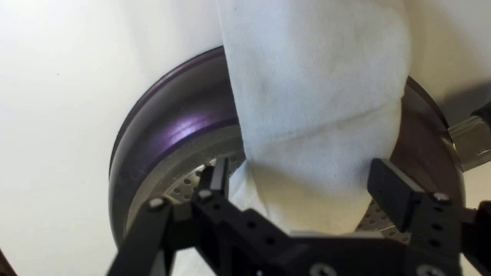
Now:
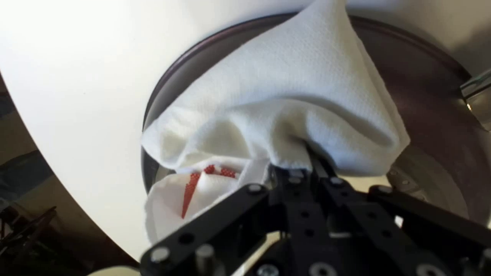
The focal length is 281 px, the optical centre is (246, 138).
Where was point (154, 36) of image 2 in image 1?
[175, 32]
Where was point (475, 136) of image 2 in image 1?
[456, 172]
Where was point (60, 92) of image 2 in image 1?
[32, 68]
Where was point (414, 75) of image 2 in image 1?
[417, 112]
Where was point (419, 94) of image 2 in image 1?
[423, 128]
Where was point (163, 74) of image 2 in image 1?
[170, 73]
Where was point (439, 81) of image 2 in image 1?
[433, 122]
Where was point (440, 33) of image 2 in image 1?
[424, 88]
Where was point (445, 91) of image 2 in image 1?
[438, 130]
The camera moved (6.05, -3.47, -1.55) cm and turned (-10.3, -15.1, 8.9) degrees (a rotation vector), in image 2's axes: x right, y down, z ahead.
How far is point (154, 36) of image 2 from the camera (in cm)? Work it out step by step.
In image 1: (175, 32)
Lens distortion: small
Corrected for the turn = (175, 32) rotated by (10.3, 15.1, -8.9) degrees = (228, -17)
Parallax in x = 228 - 154 = 74 px
Pixels from centre = 228 - 246 = -18 px
Depth = (focal length * move right - pixels from centre * move ahead) / parallax = (281 * 6.05 - (-18) * (-1.55)) / 74 = (1700.05 - 27.9) / 74 = 1672.15 / 74 = 22.6 cm
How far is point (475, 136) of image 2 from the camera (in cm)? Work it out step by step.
In image 1: (456, 172)
Lens distortion: small
Corrected for the turn = (456, 172) rotated by (10.3, 15.1, -8.9) degrees = (605, 74)
Parallax in x = 605 - 475 = 130 px
Pixels from centre = 605 - 246 = 359 px
Depth = (focal length * move right - pixels from centre * move ahead) / parallax = (281 * 6.05 - 359 * (-1.55)) / 130 = (1700.05 - (-556.45)) / 130 = 2256.5 / 130 = 17.4 cm
